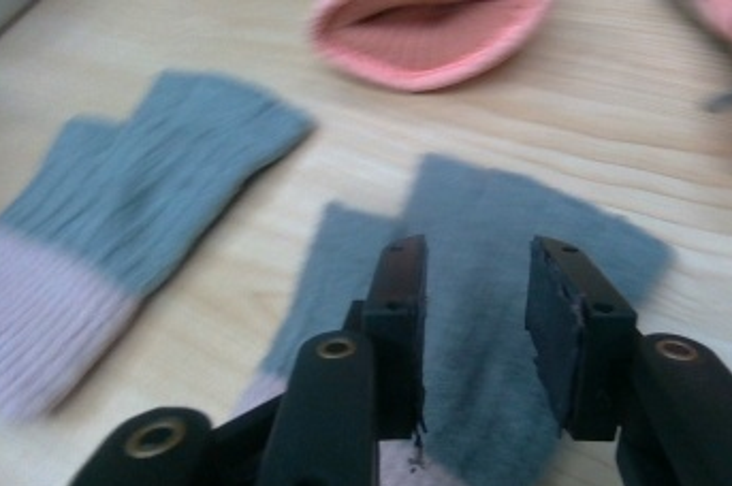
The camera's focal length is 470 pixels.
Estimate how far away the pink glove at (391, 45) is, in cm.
20.1
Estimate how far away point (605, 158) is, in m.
0.180
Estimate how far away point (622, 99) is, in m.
0.193
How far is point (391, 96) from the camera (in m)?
0.210
